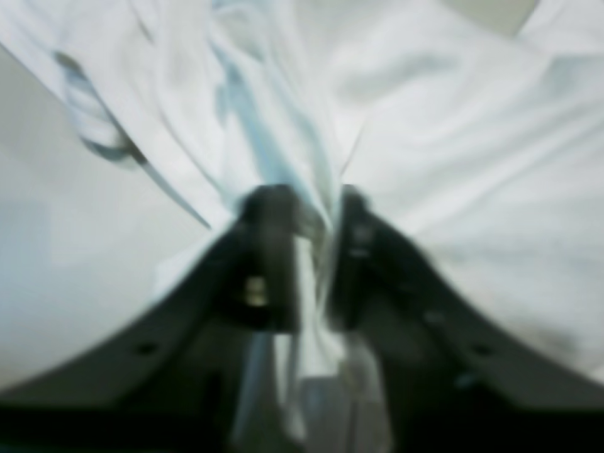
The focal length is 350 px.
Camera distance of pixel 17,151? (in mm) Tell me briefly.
The picture puts pixel 17,151 at a depth of 151 mm.
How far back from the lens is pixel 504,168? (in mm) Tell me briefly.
The depth of pixel 504,168 is 143 mm.
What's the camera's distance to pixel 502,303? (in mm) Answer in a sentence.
The estimated depth of pixel 502,303 from the camera is 134 mm.
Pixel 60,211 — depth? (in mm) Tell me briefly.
Pixel 60,211 has a depth from the camera of 146 mm.
